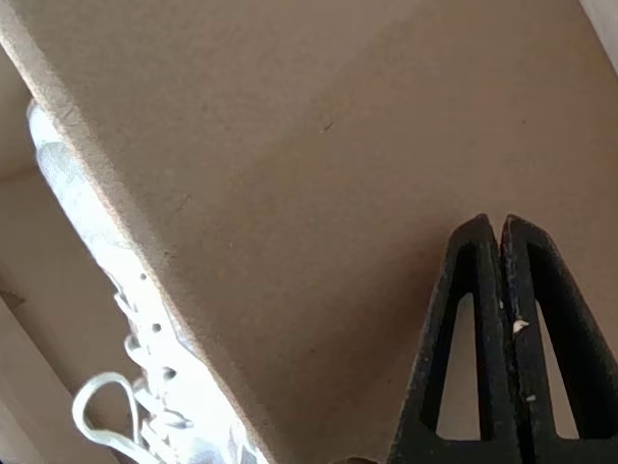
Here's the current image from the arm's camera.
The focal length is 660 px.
What's the depth of point 483,1 in this frame?
Around 14.8 cm.
Of point 390,21 and point 579,84, which lies nearer to the camera?
Point 390,21.
Compute the depth of point 550,218 in camera coordinates.
Around 14.7 cm.
depth of point 535,12
Around 15.7 cm.
Estimate the camera's range to point 604,153.
Around 15.9 cm.
